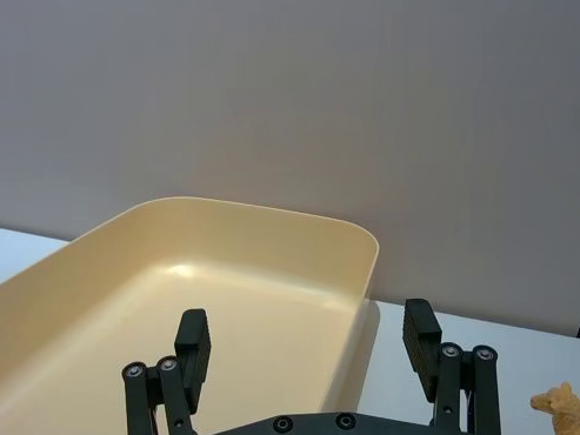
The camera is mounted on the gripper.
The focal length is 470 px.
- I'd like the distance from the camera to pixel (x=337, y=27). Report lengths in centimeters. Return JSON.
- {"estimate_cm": 36.6}
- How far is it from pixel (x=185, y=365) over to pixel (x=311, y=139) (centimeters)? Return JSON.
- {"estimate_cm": 29.1}
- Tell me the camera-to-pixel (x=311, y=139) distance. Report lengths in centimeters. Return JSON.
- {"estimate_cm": 41.4}
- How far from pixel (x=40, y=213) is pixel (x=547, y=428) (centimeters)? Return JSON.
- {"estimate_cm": 55.9}
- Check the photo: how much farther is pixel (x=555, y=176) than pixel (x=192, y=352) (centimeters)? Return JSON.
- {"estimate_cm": 20.2}
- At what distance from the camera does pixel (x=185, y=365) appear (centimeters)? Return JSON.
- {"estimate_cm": 15.4}
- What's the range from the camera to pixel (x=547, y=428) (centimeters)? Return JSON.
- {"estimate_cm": 31.3}
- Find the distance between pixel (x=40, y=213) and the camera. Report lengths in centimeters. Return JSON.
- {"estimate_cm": 56.0}
